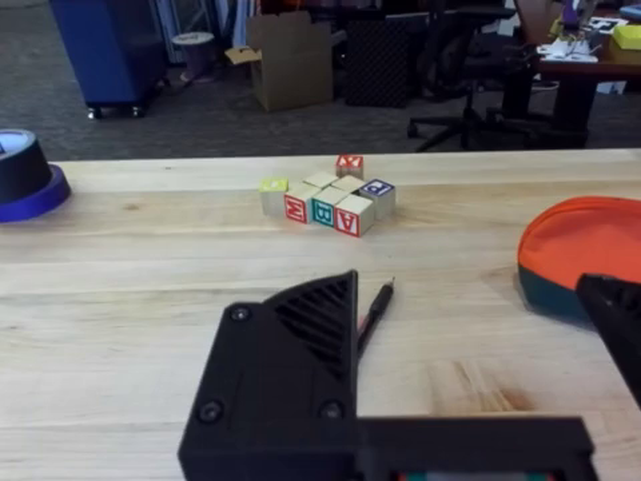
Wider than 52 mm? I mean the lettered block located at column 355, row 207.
Nope.
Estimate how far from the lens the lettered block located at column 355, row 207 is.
496 mm, roughly.
